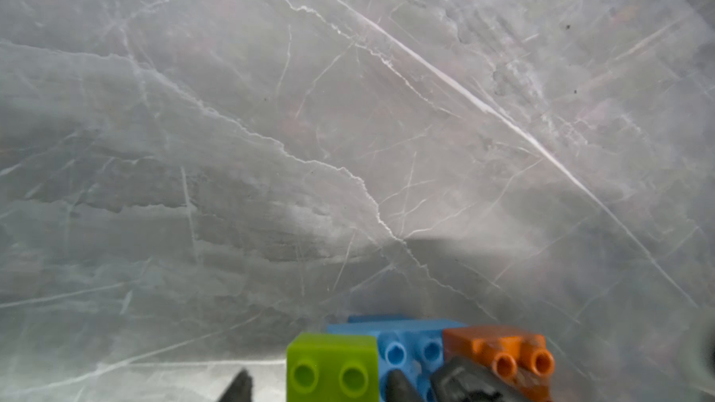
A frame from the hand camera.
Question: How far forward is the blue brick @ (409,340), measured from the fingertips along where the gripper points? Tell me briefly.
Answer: 0.6 inches or so.

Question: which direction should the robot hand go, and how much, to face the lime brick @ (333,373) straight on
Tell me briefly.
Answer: 0.1 inches right and 0.7 inches up, roughly.

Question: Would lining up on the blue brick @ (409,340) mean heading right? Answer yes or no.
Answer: yes

